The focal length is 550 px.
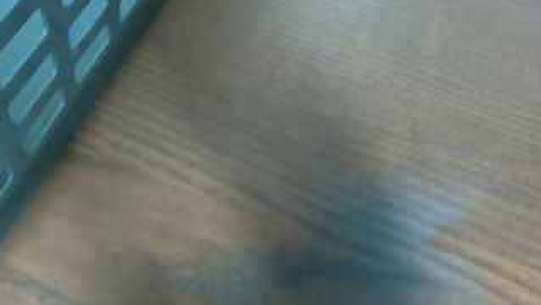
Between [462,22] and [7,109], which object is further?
[462,22]

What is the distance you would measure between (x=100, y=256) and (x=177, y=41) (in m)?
0.12

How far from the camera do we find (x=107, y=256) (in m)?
0.23

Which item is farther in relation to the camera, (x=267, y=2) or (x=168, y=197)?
(x=267, y=2)

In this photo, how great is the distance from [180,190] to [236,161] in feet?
0.10

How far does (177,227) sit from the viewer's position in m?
0.24

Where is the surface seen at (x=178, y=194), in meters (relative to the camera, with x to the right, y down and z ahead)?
(-0.041, 0.019, 0.243)

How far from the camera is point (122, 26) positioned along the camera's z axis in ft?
0.77

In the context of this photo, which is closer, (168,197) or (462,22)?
(168,197)

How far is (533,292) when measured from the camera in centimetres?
24.5

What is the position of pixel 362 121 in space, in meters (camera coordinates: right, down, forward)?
(0.043, -0.015, 0.274)

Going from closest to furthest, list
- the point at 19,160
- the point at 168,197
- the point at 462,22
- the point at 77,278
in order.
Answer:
the point at 19,160 < the point at 77,278 < the point at 168,197 < the point at 462,22

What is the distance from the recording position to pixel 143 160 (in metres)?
0.25

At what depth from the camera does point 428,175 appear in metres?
0.27

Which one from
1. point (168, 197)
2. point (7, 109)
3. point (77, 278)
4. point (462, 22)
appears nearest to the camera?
point (7, 109)

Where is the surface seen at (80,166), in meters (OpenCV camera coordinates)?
(-0.087, 0.006, 0.243)

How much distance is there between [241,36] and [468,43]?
11.9 centimetres

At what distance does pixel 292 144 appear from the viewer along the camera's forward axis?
263 mm

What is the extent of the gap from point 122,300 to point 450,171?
16.0 centimetres

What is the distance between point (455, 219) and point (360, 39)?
0.343 feet

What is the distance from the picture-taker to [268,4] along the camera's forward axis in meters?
0.30

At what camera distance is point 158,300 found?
22.0 centimetres
